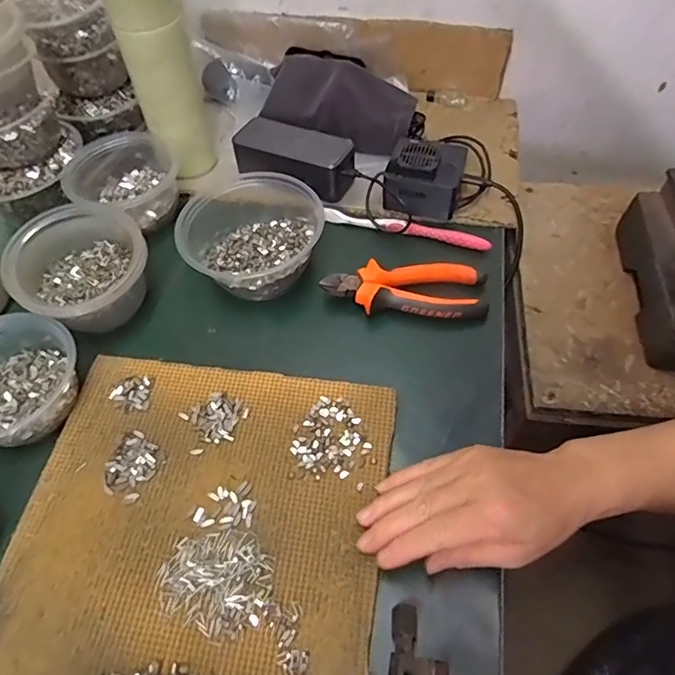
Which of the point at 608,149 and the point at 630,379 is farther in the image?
the point at 608,149

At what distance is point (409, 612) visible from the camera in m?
0.334

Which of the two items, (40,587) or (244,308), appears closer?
(40,587)

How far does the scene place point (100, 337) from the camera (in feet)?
1.574

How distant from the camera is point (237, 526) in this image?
37.3 cm

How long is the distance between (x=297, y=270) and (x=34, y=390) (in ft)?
0.810

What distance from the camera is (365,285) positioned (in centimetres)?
47.1

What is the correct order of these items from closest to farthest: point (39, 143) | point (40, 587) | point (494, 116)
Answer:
1. point (40, 587)
2. point (39, 143)
3. point (494, 116)

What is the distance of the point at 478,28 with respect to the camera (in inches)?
23.54

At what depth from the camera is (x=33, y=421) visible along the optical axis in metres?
0.408

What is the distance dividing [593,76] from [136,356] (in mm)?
607

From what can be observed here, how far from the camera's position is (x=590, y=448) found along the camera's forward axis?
1.208 feet

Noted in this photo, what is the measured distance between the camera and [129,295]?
0.464 meters

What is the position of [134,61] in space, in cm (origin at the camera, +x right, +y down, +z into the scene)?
(-19.7, -26.8, 48.9)

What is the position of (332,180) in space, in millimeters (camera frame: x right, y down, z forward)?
(-6, -165, 532)

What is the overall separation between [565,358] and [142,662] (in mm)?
404

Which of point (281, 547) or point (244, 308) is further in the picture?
point (244, 308)

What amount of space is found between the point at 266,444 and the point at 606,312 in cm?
34.7

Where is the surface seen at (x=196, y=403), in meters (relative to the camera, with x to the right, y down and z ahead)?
(-0.118, 0.055, 0.429)

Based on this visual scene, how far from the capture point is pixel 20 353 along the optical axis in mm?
451

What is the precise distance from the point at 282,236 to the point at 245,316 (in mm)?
92

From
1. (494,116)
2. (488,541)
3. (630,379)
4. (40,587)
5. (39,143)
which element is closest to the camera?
(488,541)

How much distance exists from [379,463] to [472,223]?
0.280 metres
